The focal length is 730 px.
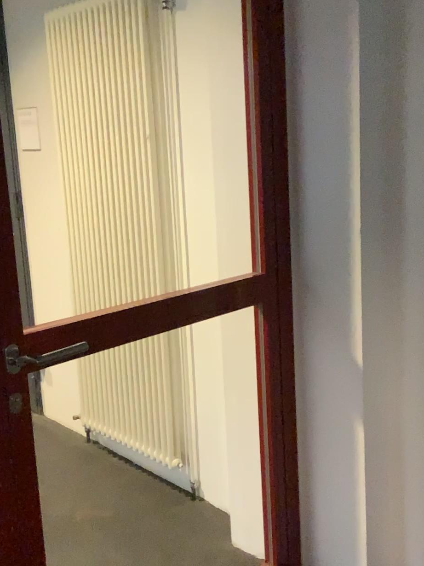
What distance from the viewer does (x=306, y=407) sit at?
92.9 inches

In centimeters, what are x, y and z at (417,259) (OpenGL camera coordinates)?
(63, 7, -222)

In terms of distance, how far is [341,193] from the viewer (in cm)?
216

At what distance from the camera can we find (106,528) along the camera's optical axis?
9.64 feet

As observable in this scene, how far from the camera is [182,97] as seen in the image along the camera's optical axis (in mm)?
2809

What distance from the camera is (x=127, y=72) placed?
114 inches

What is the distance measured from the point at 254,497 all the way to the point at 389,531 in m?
0.48

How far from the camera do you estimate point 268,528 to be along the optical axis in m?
2.50

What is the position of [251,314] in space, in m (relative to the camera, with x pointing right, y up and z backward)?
(0.13, -0.10, -2.38)

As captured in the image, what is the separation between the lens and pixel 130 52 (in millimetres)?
2853

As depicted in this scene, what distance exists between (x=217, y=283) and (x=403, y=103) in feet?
2.58

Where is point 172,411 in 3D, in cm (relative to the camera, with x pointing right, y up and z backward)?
(-17, -55, -316)

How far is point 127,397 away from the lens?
10.9 feet

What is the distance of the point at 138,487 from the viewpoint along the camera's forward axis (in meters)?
3.30

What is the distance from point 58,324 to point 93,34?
1.74m

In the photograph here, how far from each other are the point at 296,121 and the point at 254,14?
1.10 feet

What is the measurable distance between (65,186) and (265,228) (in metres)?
1.47
